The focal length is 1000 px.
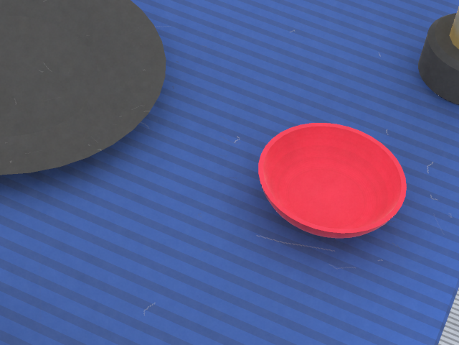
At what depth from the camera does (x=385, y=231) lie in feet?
1.983

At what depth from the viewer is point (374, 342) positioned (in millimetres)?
548

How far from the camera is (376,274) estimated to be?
0.581 meters

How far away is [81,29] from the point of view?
27.33 inches

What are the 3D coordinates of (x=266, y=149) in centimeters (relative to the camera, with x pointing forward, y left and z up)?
(60.7, -2.2, 1.4)

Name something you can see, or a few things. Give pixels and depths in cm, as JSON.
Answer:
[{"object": "bowl", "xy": [331, 180], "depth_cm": 62.3}]

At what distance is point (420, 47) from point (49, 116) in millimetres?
276

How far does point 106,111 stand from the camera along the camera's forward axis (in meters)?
0.635

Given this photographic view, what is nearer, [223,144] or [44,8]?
[223,144]

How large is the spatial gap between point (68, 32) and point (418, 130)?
0.249 m

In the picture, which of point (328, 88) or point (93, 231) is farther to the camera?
point (328, 88)

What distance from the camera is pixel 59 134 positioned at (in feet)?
2.034

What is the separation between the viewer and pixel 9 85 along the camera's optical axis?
651 mm

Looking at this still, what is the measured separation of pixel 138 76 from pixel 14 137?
0.092 metres

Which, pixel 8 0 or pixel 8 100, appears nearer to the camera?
pixel 8 100

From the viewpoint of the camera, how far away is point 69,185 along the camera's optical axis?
23.75 inches

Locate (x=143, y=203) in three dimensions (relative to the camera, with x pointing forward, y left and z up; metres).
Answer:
(0.600, 0.052, -0.018)

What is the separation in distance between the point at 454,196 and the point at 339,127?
0.085 metres
